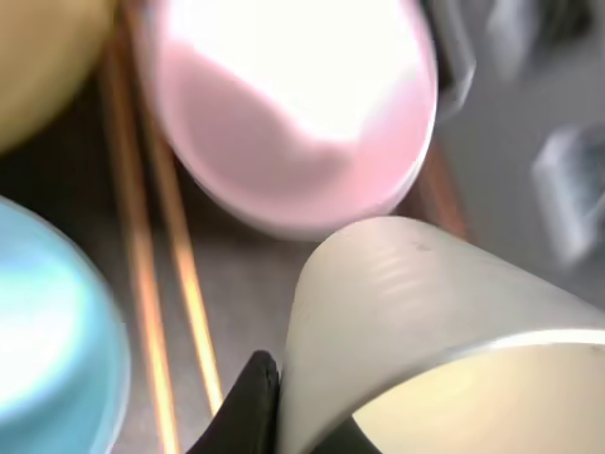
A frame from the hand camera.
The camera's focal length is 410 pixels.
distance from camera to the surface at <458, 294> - 72mm
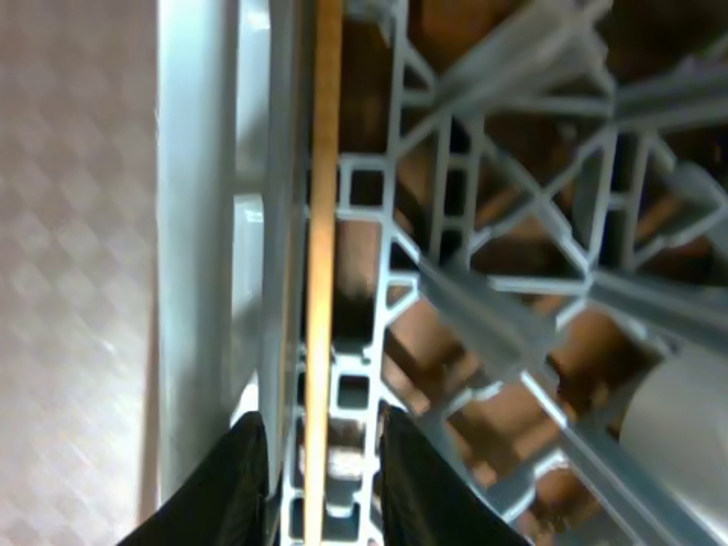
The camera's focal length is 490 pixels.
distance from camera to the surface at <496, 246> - 165mm
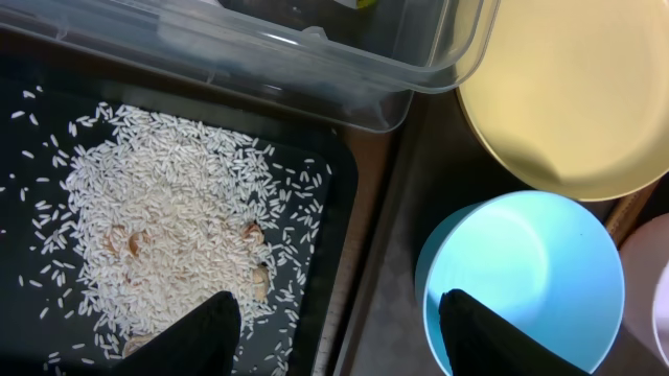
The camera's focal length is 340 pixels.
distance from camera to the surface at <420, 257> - 213mm
